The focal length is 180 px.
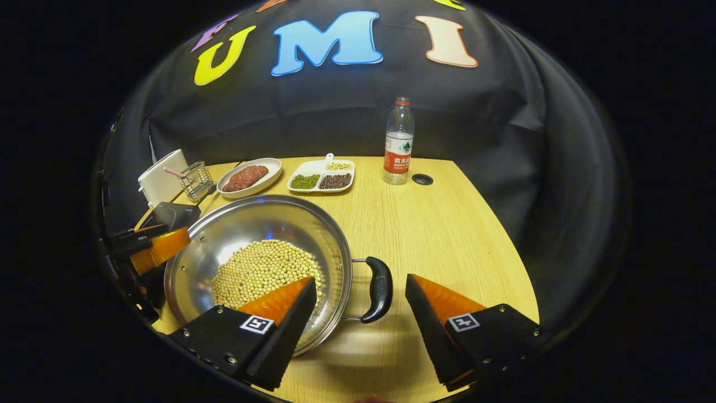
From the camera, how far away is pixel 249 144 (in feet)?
1.79

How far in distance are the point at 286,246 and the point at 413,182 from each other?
1.076 feet

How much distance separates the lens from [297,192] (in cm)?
40.5

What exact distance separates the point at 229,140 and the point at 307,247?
2.072 ft

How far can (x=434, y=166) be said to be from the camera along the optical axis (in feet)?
1.64

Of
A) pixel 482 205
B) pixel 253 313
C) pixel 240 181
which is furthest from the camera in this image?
pixel 240 181

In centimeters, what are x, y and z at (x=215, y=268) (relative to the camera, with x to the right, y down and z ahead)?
(-23.4, 11.6, 20.4)

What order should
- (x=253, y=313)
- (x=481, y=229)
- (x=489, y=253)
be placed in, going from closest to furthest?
(x=253, y=313), (x=489, y=253), (x=481, y=229)

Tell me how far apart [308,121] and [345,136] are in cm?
13.1

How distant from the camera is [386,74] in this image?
376 millimetres

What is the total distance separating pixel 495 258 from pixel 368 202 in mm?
270

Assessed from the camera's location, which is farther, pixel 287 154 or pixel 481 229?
pixel 287 154

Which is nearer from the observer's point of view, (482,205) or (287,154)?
(482,205)

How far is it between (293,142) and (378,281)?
0.56m

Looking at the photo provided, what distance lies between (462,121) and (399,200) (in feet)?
1.22

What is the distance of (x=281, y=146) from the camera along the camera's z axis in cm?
55.6

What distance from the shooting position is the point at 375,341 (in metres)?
0.15

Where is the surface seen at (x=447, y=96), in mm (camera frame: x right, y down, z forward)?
(258, -363, 389)

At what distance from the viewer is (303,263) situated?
0.23 meters

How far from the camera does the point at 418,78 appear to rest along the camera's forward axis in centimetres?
36.8

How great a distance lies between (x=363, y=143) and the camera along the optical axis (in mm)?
534

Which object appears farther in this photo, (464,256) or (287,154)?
(287,154)

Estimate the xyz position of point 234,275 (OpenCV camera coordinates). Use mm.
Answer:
(-188, 119, 205)
